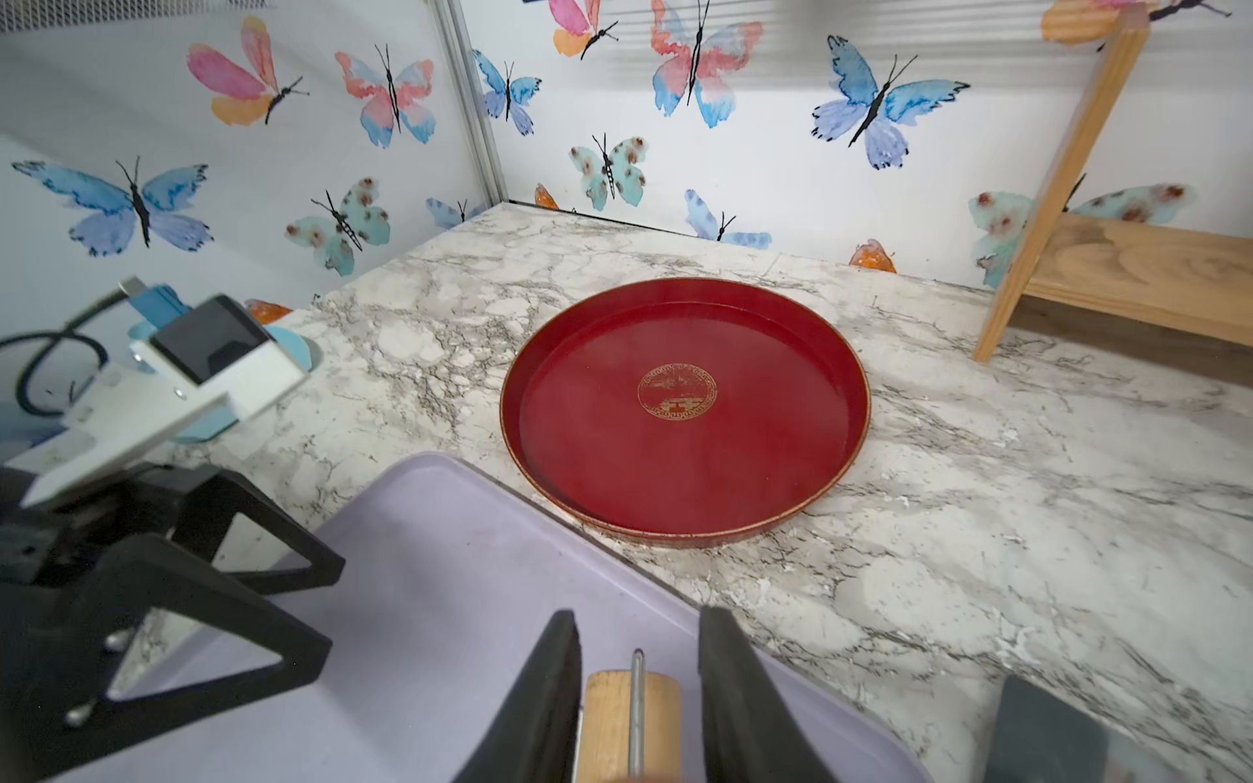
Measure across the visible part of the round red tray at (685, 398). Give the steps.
Physical size ≈ 29.1 cm
Opposite edges: (500, 412), (868, 412)
Size in pixels = 868 − 500 = 368 px
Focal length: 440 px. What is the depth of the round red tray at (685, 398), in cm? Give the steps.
Distance from the camera = focal length × physical size ÷ size in pixels = 440 × 29.1 ÷ 368 = 34.8 cm
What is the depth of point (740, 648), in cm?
7.9
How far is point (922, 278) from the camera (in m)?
0.51
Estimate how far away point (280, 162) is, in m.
0.58
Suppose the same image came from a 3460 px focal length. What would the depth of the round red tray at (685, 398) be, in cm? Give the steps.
Distance from the camera = focal length × physical size ÷ size in pixels = 3460 × 29.1 ÷ 368 = 273.6 cm
